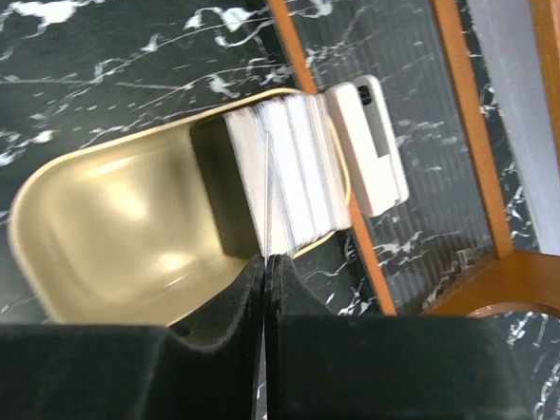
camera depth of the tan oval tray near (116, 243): 22.3 centimetres
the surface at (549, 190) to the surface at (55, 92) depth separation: 26.0 centimetres
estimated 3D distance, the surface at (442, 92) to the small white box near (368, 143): 13.1 centimetres
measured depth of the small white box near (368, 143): 27.9 centimetres
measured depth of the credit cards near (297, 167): 21.7 centimetres
